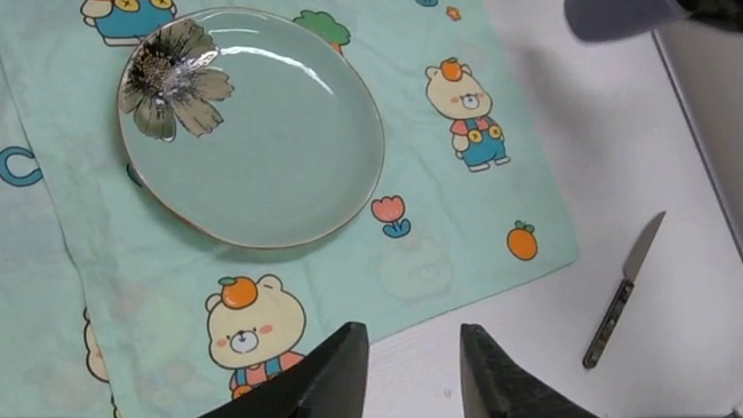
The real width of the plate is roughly 0.197m.
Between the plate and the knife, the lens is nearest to the plate.
